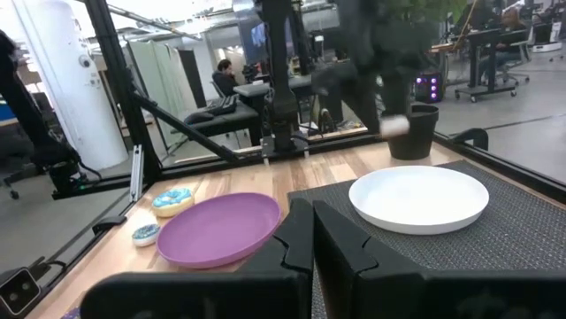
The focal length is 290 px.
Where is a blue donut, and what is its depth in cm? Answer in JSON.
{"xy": [172, 198], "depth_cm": 56.5}
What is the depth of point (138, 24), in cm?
334.6
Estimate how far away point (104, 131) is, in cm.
307.3
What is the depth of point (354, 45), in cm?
36.6
